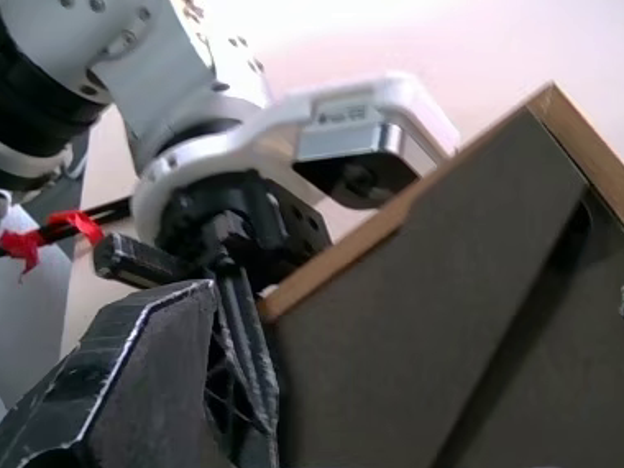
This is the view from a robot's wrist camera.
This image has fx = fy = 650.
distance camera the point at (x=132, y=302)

Depth: 8.4 centimeters.

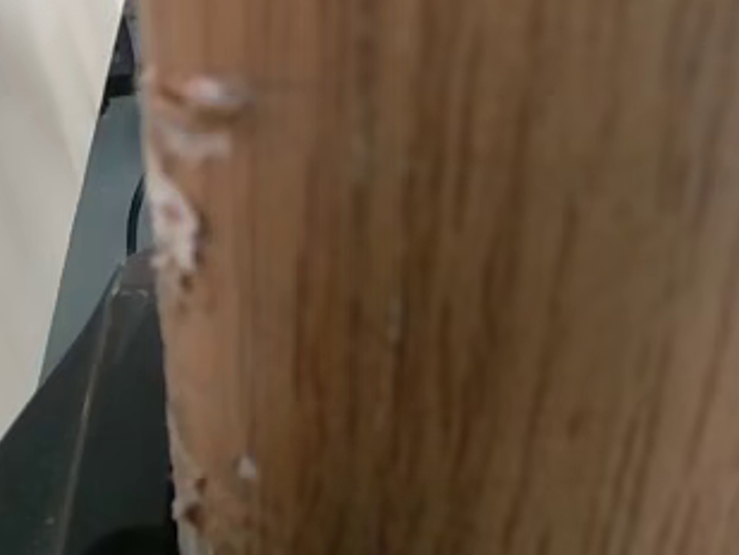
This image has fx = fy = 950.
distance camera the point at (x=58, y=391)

Depth: 6.7 centimeters.

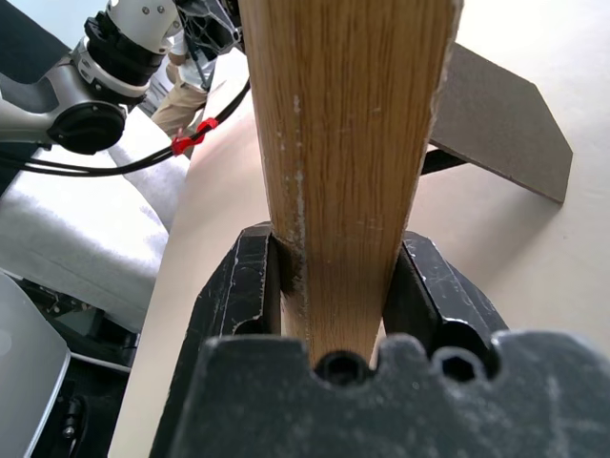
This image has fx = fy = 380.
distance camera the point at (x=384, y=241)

Depth: 7.3 centimeters.

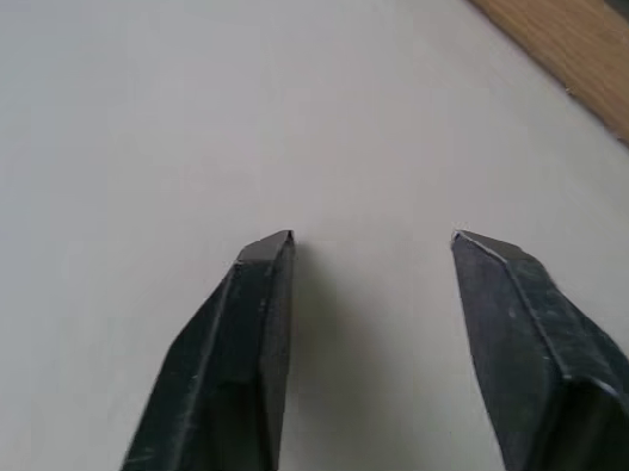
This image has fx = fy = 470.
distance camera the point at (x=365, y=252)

Depth: 10.9 centimeters.

